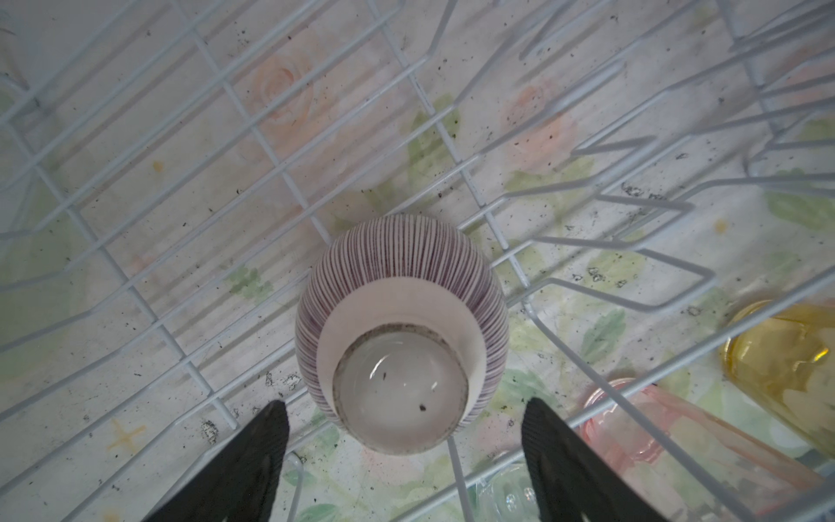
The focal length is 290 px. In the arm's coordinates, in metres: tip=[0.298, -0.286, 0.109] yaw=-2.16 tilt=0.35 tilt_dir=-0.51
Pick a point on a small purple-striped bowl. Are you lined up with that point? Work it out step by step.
Small purple-striped bowl: at (401, 319)
Going straight down, the gripper lands at: (405, 395)
Gap right in the image ≈ -0.002 m
Gap up in the image ≈ 0.026 m
Image right, in the arm's axes = (cos(yaw), sin(yaw)) = (cos(-2.16), sin(-2.16)) = (-0.556, -0.831)
Image up, in the arm's axes = (-sin(yaw), cos(yaw)) = (0.831, -0.556)
Move = gap right × image right + gap up × image up = -0.002 × (-0.556, -0.831) + 0.026 × (0.831, -0.556) = (0.023, -0.013) m
Target = tip + move = (0.298, -0.286) + (0.023, -0.013) = (0.321, -0.299) m
Length of the move = √(0.023² + (-0.013)²) = 0.026 m
Lined up (within 0.02 m)? 0.026 ≥ 0.02, so no
